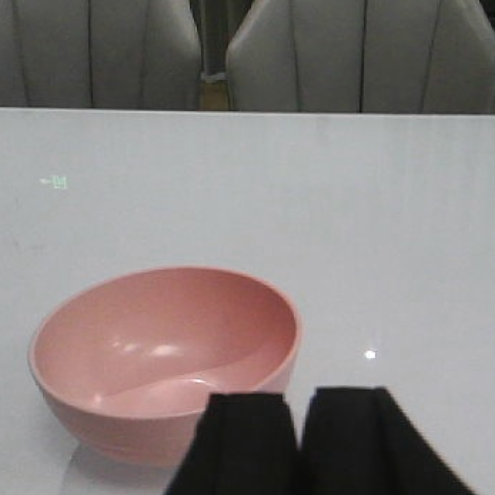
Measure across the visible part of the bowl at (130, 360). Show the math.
Physical span ~ 13.4 cm
Opposite edges: (61, 422), (267, 284)
Span in the image = sqrt((267 - 61)**2 + (422 - 284)**2) = 248 px
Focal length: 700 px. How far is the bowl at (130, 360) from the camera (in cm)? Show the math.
Depth = focal length * physical span / span in the image = 700 * 13.4 / 248 = 37.8 cm
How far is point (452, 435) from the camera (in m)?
0.37
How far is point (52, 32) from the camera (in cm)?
135.7
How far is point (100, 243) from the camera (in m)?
0.57
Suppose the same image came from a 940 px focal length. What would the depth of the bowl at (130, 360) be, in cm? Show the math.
Depth = focal length * physical span / span in the image = 940 * 13.4 / 248 = 50.8 cm
